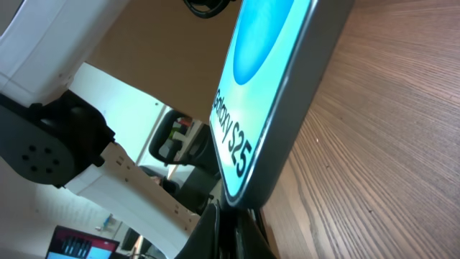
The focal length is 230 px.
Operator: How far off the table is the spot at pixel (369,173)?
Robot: about 0 millimetres
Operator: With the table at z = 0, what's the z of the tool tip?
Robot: about 249 millimetres
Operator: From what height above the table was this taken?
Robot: about 293 millimetres
